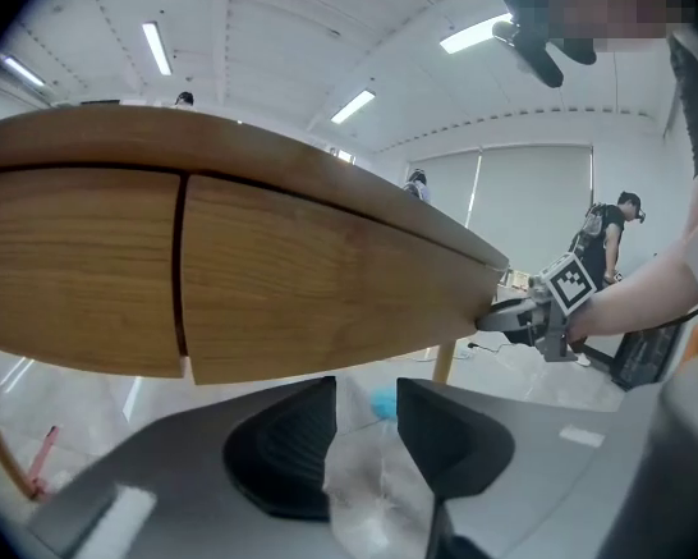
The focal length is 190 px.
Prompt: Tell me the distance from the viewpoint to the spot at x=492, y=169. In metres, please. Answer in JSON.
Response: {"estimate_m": 2.395}

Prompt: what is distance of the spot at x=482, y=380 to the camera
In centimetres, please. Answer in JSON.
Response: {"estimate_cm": 67.6}

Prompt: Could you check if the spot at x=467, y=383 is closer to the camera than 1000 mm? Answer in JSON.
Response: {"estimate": true}

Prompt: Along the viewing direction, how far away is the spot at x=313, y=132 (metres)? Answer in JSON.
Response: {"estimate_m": 3.762}

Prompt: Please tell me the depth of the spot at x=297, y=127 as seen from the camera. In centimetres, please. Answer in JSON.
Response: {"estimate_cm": 356.2}

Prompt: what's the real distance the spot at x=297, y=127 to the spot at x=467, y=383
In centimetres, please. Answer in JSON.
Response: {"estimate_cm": 502.9}

